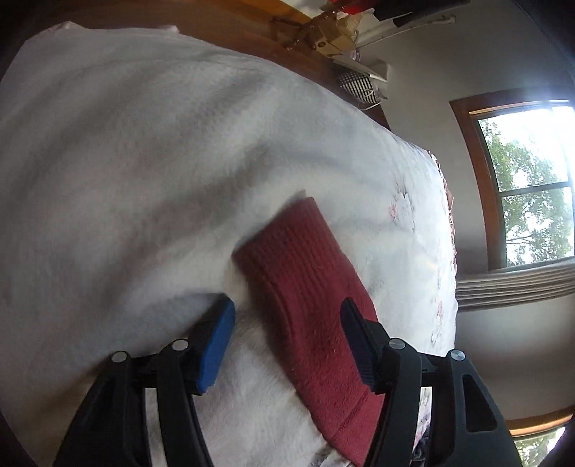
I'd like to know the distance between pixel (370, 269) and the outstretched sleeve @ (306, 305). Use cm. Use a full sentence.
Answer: The distance separating pixel (370, 269) and the outstretched sleeve @ (306, 305) is roughly 11.9 cm.
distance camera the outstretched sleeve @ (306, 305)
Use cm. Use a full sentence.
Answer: The picture puts the outstretched sleeve @ (306, 305) at a depth of 13.7 cm.
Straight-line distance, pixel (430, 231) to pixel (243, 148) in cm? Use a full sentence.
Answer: The vector from pixel (430, 231) to pixel (243, 148) has a length of 68.6 cm.
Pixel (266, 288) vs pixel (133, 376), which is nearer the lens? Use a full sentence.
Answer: Pixel (266, 288) and pixel (133, 376) differ in depth, and the closer of them is pixel (133, 376).
